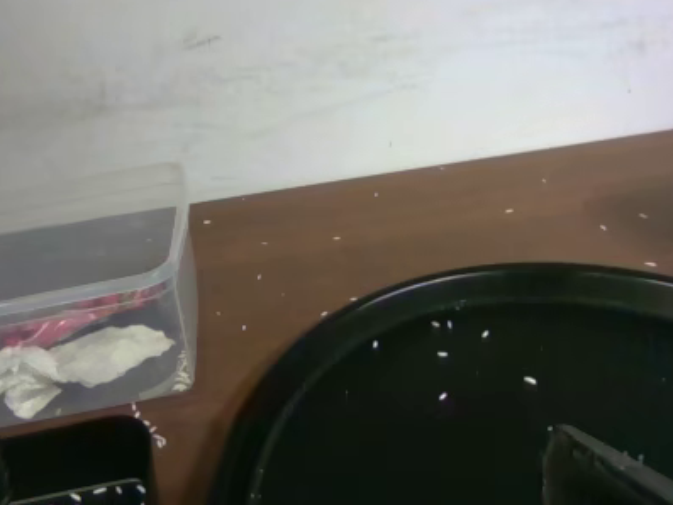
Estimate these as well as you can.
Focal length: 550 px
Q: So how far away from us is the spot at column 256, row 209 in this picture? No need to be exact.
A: ~23 inches
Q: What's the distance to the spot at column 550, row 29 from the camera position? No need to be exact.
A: ~23 inches
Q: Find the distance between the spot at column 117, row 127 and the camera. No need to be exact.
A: ~22 inches
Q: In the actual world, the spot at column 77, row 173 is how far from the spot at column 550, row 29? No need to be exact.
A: ~21 inches
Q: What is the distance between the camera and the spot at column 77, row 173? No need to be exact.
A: ~23 inches
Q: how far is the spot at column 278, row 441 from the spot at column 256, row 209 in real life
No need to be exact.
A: ~13 inches
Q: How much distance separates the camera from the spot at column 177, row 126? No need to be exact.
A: ~23 inches
